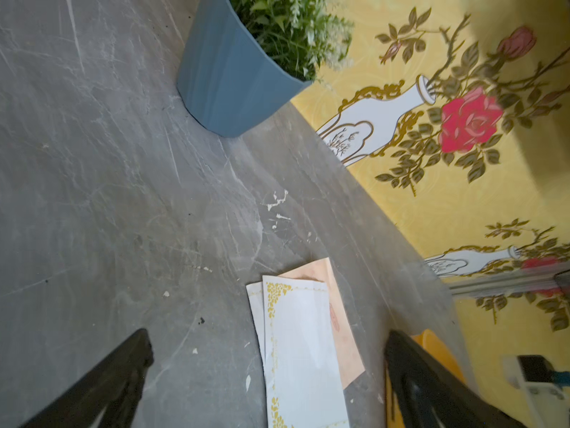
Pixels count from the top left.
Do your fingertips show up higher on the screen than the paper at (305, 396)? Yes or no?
yes
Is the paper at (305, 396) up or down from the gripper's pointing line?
down
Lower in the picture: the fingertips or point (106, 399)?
point (106, 399)
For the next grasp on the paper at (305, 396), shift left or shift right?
right
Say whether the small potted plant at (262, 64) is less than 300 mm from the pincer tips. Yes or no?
yes
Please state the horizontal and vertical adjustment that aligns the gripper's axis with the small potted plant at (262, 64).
left by 3 mm, then up by 98 mm
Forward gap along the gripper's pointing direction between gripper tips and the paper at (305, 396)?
72 mm
